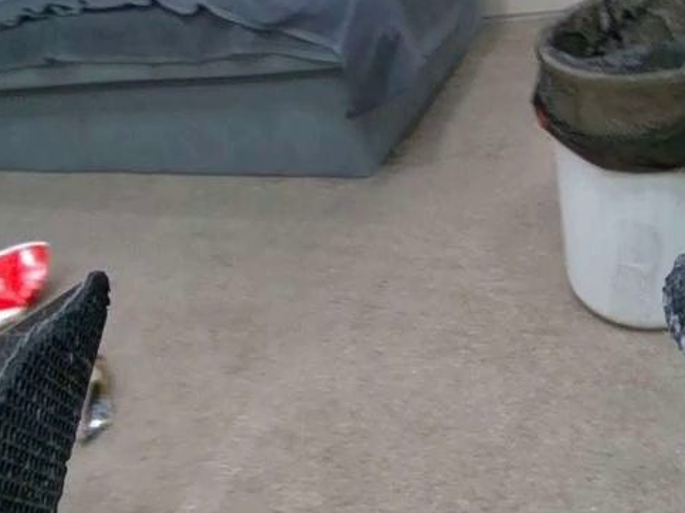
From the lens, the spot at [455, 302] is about 101.5cm away.
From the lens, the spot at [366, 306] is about 105.1cm away.
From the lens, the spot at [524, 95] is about 154.3cm away.
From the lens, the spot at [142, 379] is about 99.8cm away.
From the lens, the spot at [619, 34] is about 96.2cm away.
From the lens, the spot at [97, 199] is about 159.2cm away.
